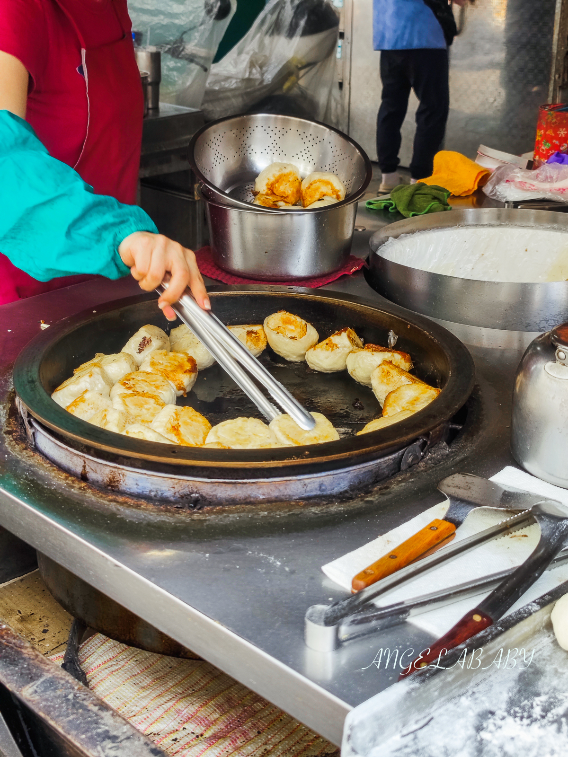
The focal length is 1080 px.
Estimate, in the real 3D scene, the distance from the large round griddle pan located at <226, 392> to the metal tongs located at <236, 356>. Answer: 0.2 m
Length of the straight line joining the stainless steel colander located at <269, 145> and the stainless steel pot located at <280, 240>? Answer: 0.3 m
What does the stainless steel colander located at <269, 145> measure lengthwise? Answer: 0.3 m
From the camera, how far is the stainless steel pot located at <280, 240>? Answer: 1.6 m
